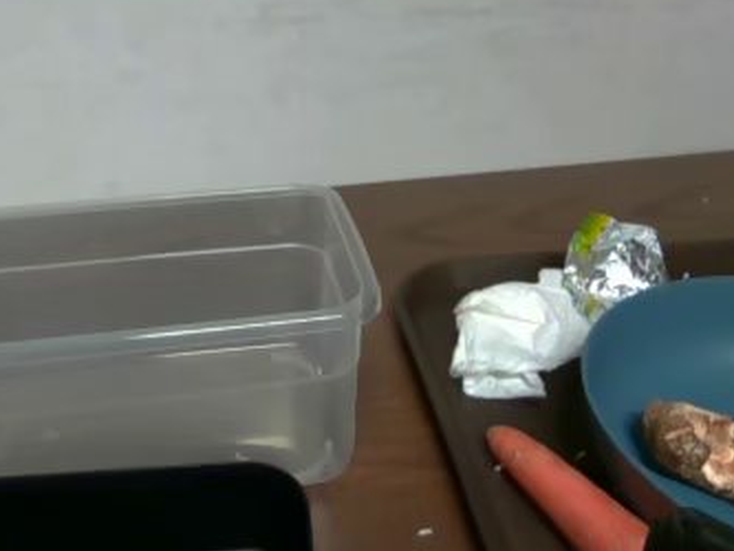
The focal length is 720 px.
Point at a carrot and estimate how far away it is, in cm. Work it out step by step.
Position in the image: (602, 530)
Edges: (566, 536), (610, 498)
Size in the image = sqrt((610 - 566)^2 + (536 - 498)^2) = 58 px
Physical size ≈ 2.3 cm
Depth = focal length * physical size / size in the image = 720 * 2.3 / 58 = 28.6 cm
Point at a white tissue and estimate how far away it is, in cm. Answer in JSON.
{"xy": [523, 329], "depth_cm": 39.8}
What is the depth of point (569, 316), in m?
0.411
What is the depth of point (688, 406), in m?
0.319
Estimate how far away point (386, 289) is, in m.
0.476
